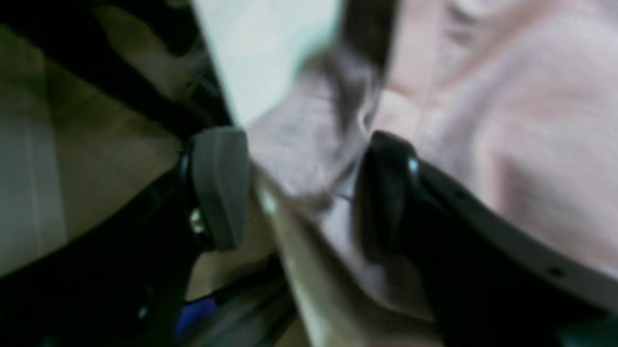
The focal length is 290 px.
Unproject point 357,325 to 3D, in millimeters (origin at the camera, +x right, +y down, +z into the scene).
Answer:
(25, 78, 148)

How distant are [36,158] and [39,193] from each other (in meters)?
0.151

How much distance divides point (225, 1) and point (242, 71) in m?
0.055

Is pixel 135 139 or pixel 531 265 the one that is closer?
pixel 531 265

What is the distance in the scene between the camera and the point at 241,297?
31.4 centimetres

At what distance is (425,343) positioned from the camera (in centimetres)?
14.1

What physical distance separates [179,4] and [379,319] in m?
1.168

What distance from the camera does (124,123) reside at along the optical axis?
3.886 feet

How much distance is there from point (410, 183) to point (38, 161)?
5.117 ft

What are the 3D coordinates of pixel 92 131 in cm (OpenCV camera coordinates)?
(-91.9, -18.0, 121.1)

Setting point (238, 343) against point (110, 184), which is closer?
point (238, 343)

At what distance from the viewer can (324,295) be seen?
6.04 inches

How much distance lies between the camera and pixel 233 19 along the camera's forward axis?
195 millimetres

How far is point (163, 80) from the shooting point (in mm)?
1138

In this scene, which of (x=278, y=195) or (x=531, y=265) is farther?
(x=278, y=195)

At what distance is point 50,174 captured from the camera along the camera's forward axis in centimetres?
117.7

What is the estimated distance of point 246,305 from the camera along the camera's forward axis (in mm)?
301
